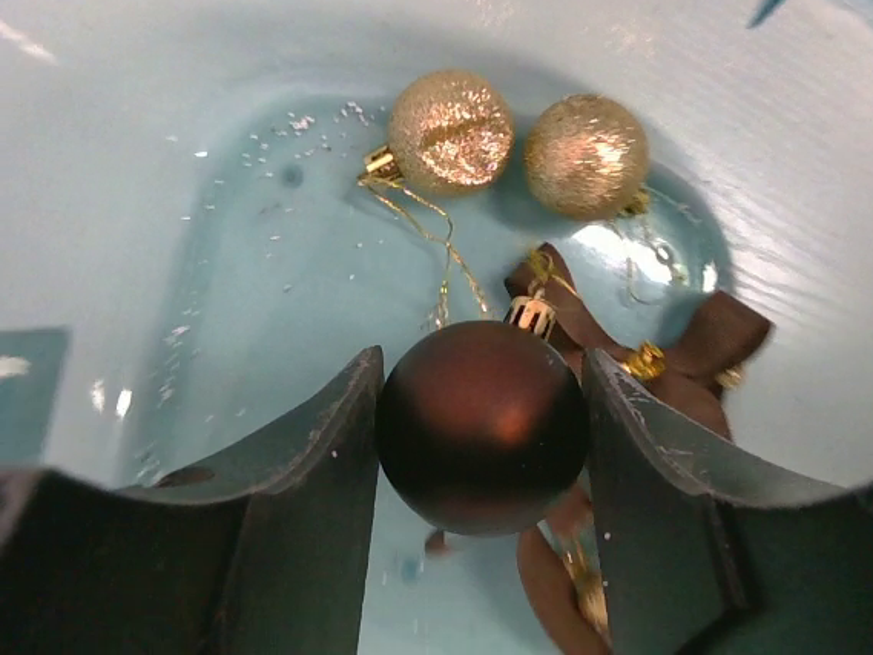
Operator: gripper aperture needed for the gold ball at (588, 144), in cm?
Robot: My estimate is 4 cm.
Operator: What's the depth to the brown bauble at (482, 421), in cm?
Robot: That's 12 cm.
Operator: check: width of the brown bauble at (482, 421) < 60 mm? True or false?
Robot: True
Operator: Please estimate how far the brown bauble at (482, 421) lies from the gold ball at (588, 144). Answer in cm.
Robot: Just about 9 cm.
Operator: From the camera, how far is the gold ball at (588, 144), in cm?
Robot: Somewhere near 17 cm.
